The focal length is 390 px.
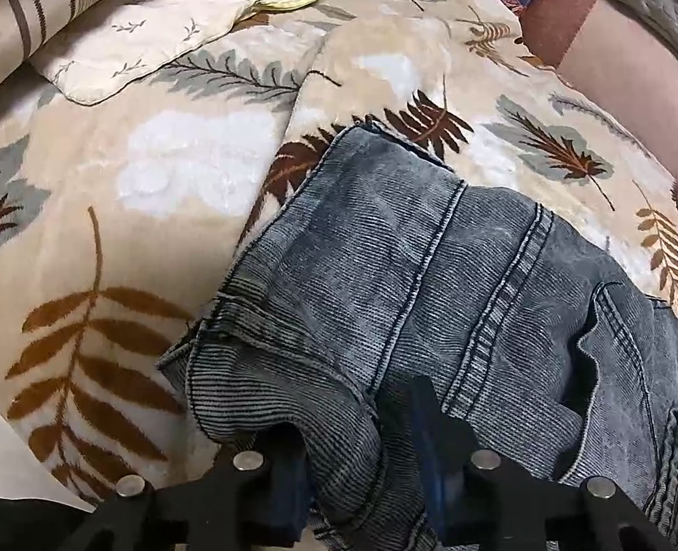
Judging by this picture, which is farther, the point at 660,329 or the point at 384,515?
the point at 660,329

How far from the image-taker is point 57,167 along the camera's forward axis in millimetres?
181

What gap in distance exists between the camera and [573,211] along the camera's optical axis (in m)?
0.27

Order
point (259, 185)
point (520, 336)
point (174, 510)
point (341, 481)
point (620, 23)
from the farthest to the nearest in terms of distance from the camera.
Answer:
1. point (620, 23)
2. point (259, 185)
3. point (520, 336)
4. point (341, 481)
5. point (174, 510)

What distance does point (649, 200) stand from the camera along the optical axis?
0.34m

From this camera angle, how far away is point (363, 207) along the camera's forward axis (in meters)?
0.17

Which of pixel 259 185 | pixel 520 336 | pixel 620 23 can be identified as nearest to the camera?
pixel 520 336

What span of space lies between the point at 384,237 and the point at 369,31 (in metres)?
0.20

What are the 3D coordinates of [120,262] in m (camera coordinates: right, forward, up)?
(-0.103, 0.163, 0.007)

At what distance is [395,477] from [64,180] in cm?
22.1

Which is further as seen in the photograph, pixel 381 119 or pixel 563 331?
pixel 381 119

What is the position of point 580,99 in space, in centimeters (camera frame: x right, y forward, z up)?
(33.5, 43.3, 25.3)

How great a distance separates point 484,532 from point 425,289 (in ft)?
0.34

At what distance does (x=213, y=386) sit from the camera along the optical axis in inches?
4.44

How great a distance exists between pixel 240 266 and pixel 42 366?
0.354 feet

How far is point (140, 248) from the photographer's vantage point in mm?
168

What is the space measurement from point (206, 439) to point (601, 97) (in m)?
0.62

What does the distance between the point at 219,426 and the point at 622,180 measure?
0.44 m

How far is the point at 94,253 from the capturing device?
0.16 m

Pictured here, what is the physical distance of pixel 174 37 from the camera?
25.5cm

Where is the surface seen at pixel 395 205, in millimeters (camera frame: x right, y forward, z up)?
(25, 173, 31)

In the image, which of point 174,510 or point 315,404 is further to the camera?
point 315,404

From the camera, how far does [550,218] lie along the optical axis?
7.17 inches
